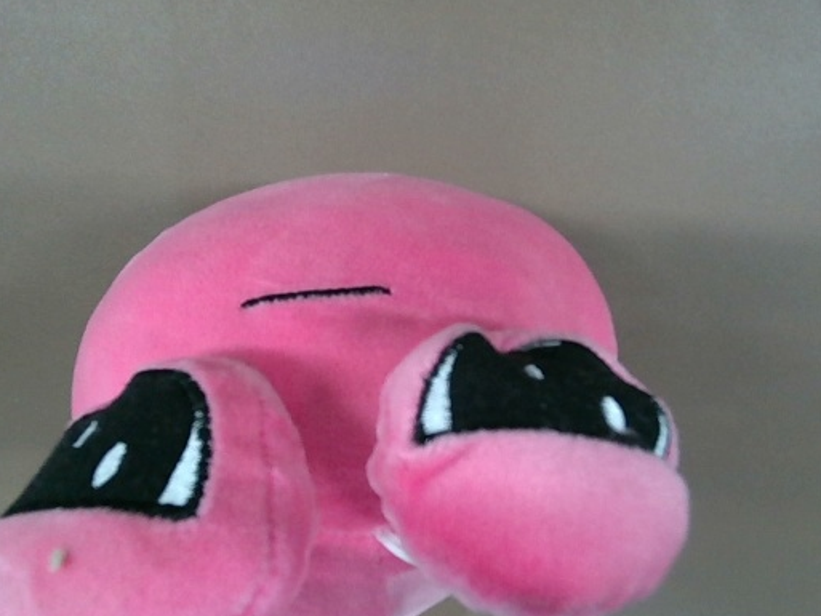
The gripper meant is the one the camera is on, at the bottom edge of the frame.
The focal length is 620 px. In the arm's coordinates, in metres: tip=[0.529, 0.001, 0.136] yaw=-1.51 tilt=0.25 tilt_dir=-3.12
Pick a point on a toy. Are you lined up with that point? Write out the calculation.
Toy: pixel (359, 410)
Going straight down, the gripper lands at: (359, 567)
Error right in the picture ≈ 0.001 m
Error up in the picture ≈ 0.046 m
Picture right, in the arm's axes = (cos(yaw), sin(yaw)) = (cos(-1.51), sin(-1.51)) = (0.061, -0.998)
Picture up, in the arm's axes = (-sin(yaw), cos(yaw)) = (0.998, 0.061)
Move = error right · picture right + error up · picture up = 0.001 · (0.061, -0.998) + 0.046 · (0.998, 0.061) = (0.046, 0.002) m
New position = tip + move = (0.529, 0.001) + (0.046, 0.002) = (0.575, 0.003) m
Length of the move = √(0.046² + 0.002²) = 0.046 m
Lined up (within 0.02 m)? 0.046 ≥ 0.02, so no
